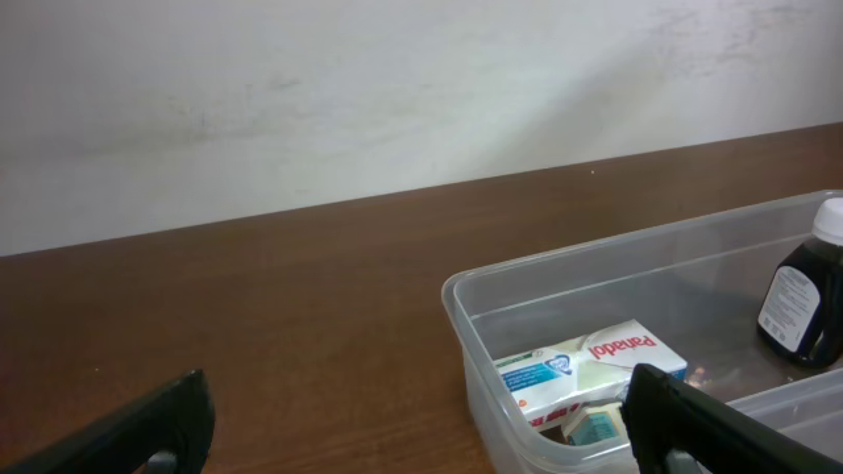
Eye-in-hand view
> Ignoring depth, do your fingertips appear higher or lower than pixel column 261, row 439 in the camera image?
Higher
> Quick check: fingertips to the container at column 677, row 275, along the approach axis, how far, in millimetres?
Approx. 194mm
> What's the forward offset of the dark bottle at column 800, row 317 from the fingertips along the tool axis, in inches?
Approx. 6.4in
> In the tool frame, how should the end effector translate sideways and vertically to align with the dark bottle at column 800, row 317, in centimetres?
Right by 25.3cm; down by 10.1cm
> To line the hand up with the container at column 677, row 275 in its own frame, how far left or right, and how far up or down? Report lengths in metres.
Right by 0.184m; down by 0.088m
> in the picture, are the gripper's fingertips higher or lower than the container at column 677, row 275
Lower
